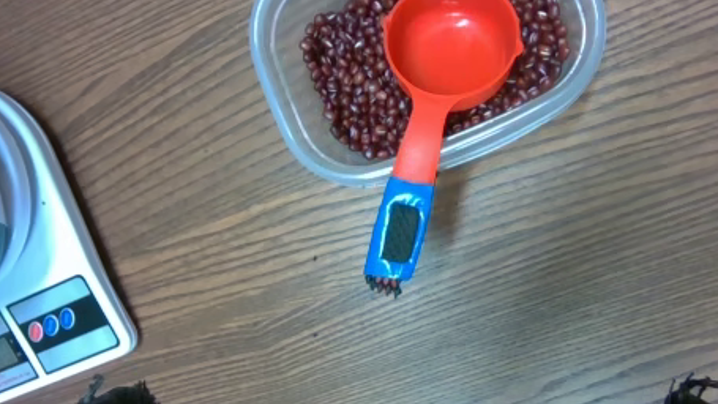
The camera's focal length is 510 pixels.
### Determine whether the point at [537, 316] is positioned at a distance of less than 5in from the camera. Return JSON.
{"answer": false}

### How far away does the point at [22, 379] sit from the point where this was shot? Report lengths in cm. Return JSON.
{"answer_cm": 38.5}

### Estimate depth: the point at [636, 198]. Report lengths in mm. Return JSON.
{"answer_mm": 281}

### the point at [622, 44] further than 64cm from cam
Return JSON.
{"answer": false}

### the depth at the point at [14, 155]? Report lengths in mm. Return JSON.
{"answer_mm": 349}

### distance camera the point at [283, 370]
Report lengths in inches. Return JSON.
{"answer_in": 13.7}

